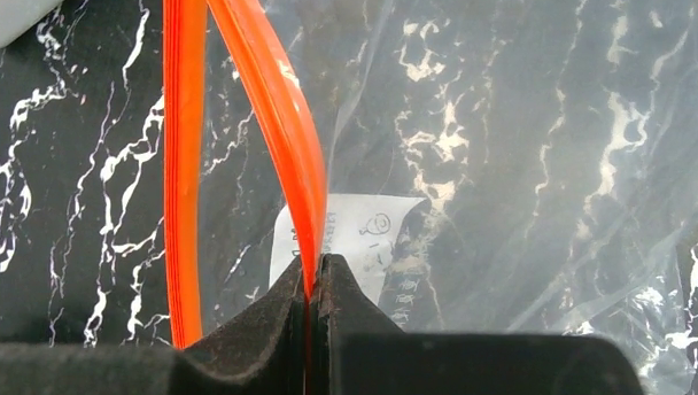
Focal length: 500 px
Query: Which lies at a shorter distance from the camera: the spot at pixel column 5, row 114 or the spot at pixel column 419, row 325?
Result: spot at pixel column 419, row 325
Query: Can you tell me whether the spot at pixel column 441, row 247 or the spot at pixel column 66, row 105 is closer to the camera?
Result: spot at pixel column 441, row 247
Query: Is it more than 20 centimetres from the camera to the spot at pixel column 28, row 342?
Result: yes
Query: How far from the camera would you say the spot at pixel column 123, row 29 is in centimetres? Leave out the unit.
Result: 39.7
